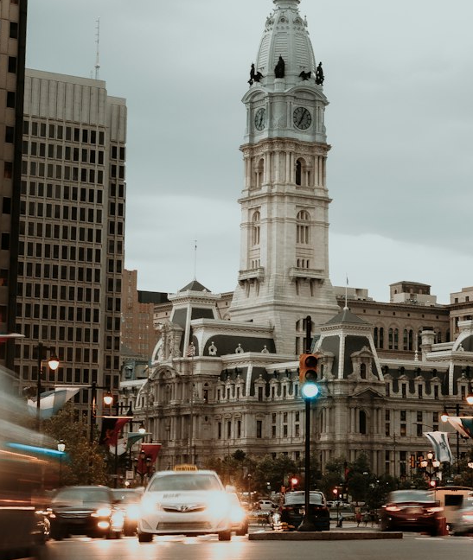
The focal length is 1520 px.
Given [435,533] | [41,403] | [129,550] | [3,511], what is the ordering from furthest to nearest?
1. [41,403]
2. [435,533]
3. [129,550]
4. [3,511]

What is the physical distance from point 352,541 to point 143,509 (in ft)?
15.2

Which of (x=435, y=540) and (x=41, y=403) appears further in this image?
(x=41, y=403)

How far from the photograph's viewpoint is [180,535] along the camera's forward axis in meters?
31.8

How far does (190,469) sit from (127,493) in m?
16.0

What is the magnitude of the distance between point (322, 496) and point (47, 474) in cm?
4062

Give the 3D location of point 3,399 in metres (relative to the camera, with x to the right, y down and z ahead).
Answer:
(-2.86, 1.47, 18.97)

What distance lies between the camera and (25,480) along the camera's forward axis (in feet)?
59.5

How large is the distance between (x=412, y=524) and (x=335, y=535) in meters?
13.8

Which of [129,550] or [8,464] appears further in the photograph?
[129,550]

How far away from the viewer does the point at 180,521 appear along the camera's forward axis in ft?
102

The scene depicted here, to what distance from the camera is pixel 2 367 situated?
73.9ft

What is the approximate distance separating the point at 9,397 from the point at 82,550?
7.31m

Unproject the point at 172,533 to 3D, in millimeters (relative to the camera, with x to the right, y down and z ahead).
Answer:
(-1289, 5122, 31248)

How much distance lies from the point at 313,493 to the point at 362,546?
3021 cm

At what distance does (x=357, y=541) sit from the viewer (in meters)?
32.6

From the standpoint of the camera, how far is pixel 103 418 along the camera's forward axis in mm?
77126

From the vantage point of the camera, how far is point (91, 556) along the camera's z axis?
24.0 m

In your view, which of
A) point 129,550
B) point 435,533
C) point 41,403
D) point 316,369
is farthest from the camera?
point 41,403

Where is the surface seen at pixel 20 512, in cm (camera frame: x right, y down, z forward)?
(-247, 265, 1771)

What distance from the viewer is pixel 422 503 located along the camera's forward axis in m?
47.1

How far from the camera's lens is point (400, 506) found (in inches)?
1865
